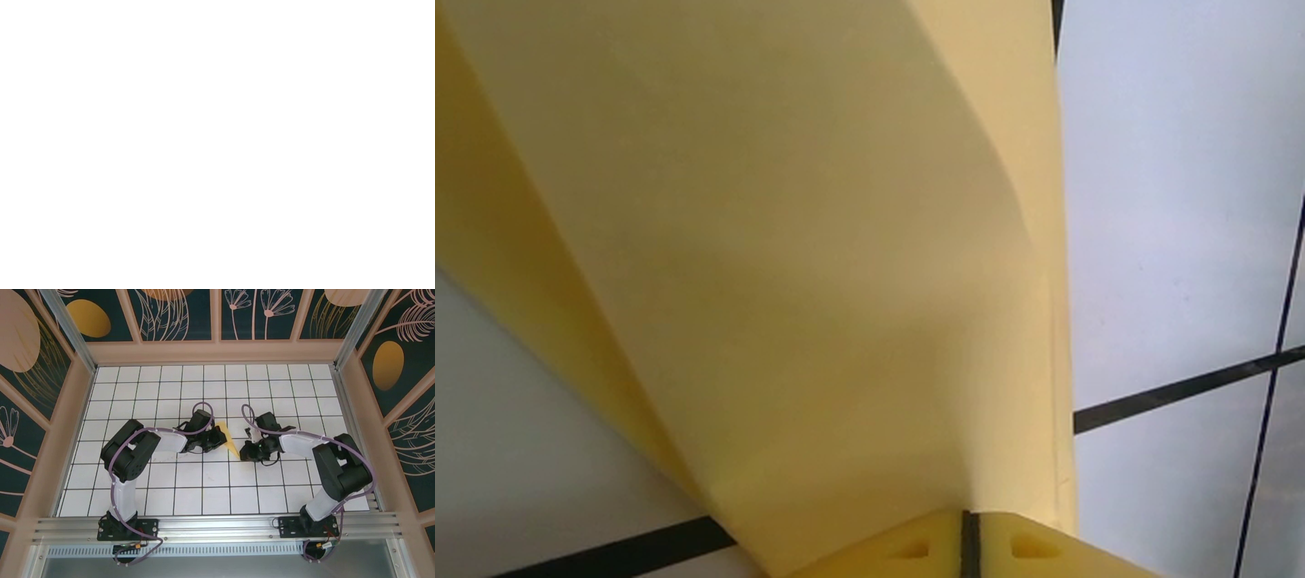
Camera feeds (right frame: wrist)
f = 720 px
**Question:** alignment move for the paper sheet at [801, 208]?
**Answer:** Left 1.6 centimeters, up 4.8 centimeters.

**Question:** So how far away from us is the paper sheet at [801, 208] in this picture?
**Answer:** About 6.9 centimeters.

